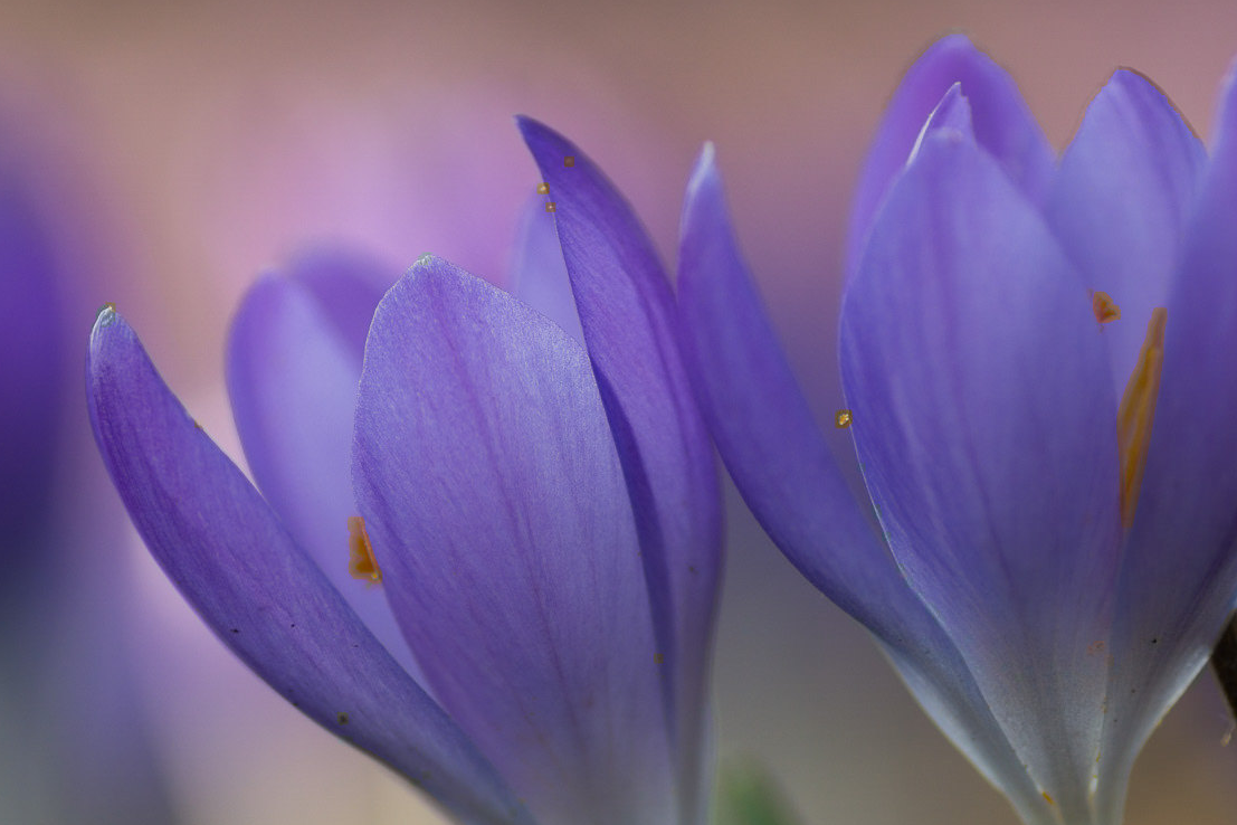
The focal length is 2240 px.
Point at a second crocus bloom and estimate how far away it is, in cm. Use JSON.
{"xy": [1044, 402], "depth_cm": 11.0}
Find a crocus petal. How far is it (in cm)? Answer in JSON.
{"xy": [1227, 394], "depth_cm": 10.9}
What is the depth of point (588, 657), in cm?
12.7
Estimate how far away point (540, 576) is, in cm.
12.3
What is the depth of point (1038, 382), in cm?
11.0
